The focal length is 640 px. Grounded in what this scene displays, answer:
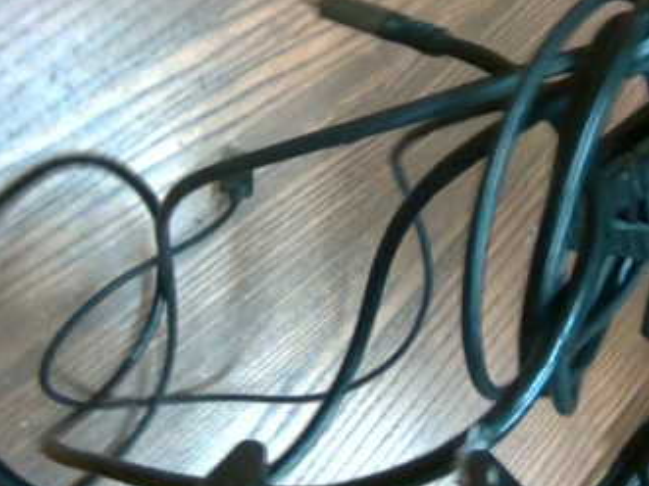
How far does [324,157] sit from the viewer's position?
338mm

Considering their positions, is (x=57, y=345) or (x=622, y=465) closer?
(x=57, y=345)

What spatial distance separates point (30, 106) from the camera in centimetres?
28.7

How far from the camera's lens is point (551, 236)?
0.142 m

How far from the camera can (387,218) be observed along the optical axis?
0.352 meters

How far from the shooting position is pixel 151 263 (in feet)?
1.002

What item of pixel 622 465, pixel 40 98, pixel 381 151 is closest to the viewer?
pixel 40 98

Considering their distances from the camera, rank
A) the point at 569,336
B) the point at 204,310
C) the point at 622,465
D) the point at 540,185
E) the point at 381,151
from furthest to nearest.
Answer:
the point at 622,465
the point at 540,185
the point at 381,151
the point at 204,310
the point at 569,336

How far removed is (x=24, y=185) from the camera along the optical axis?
28.6cm

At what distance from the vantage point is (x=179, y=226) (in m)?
0.311

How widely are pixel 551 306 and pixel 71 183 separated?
8.89 inches

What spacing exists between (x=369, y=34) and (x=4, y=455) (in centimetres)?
26.9

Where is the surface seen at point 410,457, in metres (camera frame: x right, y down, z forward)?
(0.050, 0.122, 0.359)

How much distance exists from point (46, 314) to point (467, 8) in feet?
0.917

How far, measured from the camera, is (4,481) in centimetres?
28.2

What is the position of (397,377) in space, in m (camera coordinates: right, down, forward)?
(0.041, 0.075, 0.354)

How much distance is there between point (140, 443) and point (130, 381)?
3.0cm

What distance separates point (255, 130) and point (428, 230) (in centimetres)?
11.2

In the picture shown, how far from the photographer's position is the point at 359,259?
1.134 feet

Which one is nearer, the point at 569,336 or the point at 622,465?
the point at 569,336

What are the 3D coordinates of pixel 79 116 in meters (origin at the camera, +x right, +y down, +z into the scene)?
(-0.109, -0.057, 0.294)

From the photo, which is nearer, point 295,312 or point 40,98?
point 40,98

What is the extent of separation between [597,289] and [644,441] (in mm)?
320
